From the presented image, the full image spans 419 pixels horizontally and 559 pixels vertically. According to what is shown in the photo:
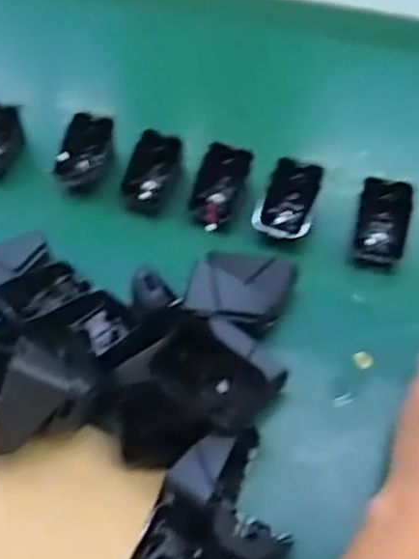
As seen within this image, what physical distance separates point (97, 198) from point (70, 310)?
0.139 meters

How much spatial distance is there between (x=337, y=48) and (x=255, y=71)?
0.369 ft

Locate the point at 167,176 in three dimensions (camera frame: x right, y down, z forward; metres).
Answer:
(-0.037, -0.091, 0.577)

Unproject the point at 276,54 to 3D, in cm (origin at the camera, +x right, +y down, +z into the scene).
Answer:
(8.2, -27.2, 78.9)

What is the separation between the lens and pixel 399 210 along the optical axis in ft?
1.721

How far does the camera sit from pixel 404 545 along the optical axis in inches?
13.88

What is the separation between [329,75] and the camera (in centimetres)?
76.3

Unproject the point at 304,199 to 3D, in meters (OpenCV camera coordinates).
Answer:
(0.080, -0.067, 0.550)

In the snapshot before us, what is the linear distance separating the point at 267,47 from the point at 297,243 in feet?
1.179

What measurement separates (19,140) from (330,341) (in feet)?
1.138

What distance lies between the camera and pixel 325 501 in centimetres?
45.0

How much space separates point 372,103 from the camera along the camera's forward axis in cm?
77.1

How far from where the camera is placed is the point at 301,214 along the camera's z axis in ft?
1.774

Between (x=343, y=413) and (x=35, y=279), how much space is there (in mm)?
251

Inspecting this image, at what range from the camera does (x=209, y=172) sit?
57.6 centimetres

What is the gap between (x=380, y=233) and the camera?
53.2 centimetres

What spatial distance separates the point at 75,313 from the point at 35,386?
110mm

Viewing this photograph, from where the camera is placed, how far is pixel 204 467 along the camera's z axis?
1.325 ft
